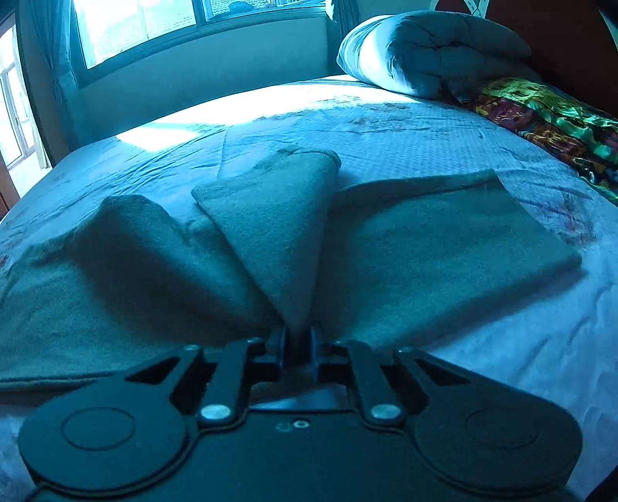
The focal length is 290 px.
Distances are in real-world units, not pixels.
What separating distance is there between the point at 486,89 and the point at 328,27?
1.322 meters

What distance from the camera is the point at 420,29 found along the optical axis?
495 mm

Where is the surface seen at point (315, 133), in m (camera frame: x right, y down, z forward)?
(0.020, -0.205, 0.422)

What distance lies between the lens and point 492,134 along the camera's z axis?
15.39 inches

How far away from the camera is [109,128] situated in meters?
1.339

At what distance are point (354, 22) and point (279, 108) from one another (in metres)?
1.248

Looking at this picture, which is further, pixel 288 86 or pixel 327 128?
pixel 288 86

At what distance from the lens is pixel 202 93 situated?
4.562ft

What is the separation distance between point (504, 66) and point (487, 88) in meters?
0.225

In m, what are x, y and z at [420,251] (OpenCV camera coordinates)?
(0.083, -0.009, 0.192)

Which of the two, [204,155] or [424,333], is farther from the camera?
[204,155]

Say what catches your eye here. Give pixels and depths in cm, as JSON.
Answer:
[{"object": "rolled duvet", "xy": [433, 50], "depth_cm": 52.6}]

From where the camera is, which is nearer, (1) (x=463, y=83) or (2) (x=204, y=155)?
(2) (x=204, y=155)

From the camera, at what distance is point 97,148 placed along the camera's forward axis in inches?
35.61

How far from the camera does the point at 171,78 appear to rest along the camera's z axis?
129.3cm

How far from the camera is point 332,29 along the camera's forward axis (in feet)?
4.189

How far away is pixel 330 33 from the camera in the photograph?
4.293ft

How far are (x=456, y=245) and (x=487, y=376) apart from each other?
105mm
